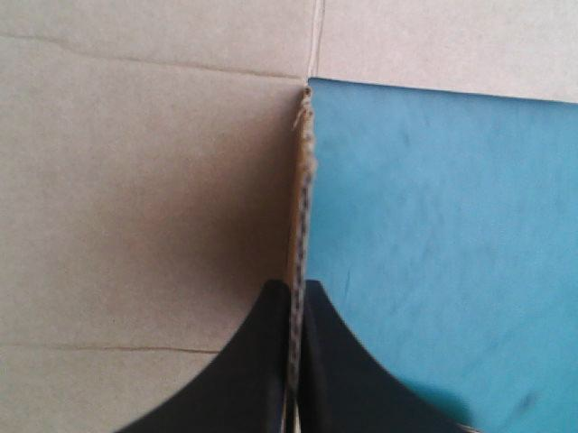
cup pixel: Not found.
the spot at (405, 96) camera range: 156 mm.
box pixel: (136, 180)
